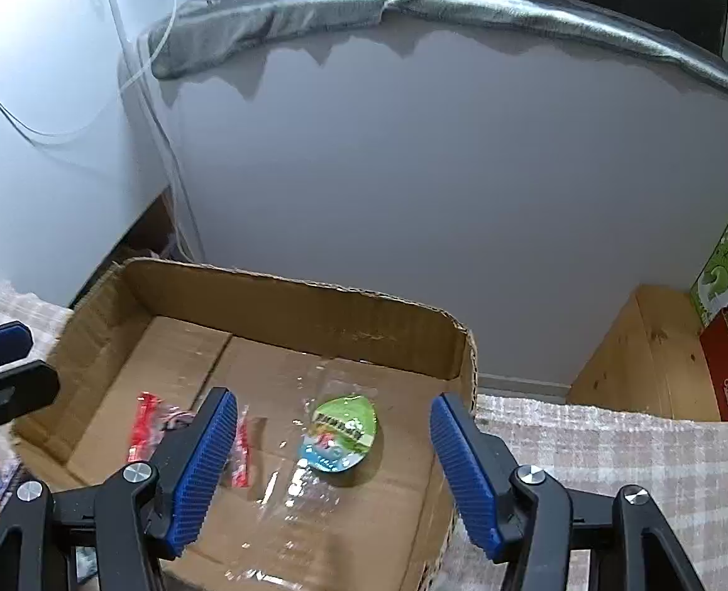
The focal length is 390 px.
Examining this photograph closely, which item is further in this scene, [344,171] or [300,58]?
[344,171]

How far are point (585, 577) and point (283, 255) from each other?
73.7cm

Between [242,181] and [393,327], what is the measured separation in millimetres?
544

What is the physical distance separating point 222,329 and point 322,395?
0.306ft

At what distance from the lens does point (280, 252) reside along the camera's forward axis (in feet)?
2.543

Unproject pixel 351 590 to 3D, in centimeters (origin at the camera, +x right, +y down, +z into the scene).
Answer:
(-0.3, 15.3, 15.8)

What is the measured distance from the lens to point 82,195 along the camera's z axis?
47.9cm

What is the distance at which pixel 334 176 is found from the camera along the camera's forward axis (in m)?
0.615

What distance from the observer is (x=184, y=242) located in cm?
80.3

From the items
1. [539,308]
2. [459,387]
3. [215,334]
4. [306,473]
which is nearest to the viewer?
[306,473]

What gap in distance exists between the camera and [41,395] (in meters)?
0.103

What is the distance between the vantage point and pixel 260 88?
0.519 metres

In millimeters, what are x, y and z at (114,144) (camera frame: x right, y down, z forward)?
(-418, -260, 522)

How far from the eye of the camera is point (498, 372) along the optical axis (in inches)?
35.83

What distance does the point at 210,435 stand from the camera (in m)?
0.088

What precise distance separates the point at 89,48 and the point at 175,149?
0.884 ft

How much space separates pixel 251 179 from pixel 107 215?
0.876 feet

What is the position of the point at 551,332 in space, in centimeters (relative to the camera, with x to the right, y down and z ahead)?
(40.7, 7.8, 76.7)

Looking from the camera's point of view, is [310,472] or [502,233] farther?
[502,233]

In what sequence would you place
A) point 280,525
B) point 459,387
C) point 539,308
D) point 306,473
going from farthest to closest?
point 539,308 > point 459,387 > point 306,473 > point 280,525

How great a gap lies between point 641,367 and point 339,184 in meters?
0.630

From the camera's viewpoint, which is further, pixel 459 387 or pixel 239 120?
pixel 239 120

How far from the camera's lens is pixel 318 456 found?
7.50 inches
